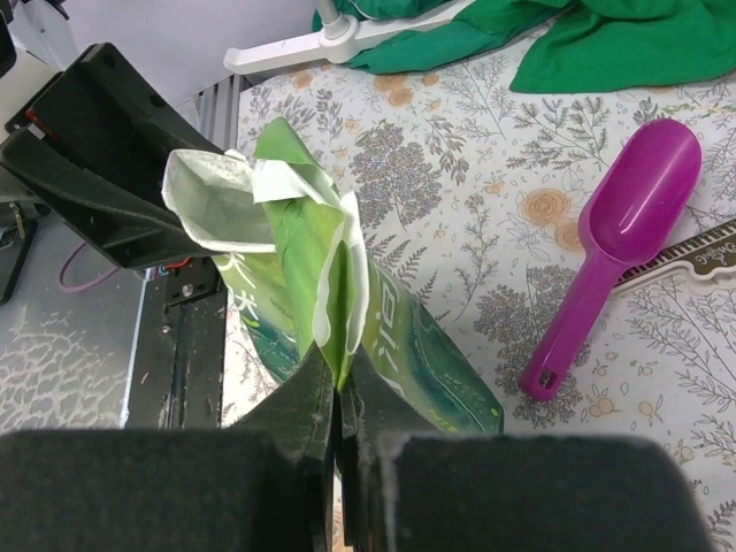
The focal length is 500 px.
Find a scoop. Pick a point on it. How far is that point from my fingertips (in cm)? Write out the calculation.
Where the fingertips would meet: pixel (340, 343), depth ≈ 14.9 cm
Scoop: pixel (630, 212), depth ≈ 37.1 cm
Forward = object depth − fingertip depth = 37.1 − 14.9 = 22.2 cm
Right of the fingertips ≈ 21.7 cm
Down from the fingertips ≈ -7.0 cm
Total distance = √(forward² + right² + down²) = √(22.2² + 21.7² + (-7.0)²) = 31.8 cm
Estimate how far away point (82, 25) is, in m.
0.701
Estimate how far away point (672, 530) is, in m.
0.030
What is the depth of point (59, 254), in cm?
73.8
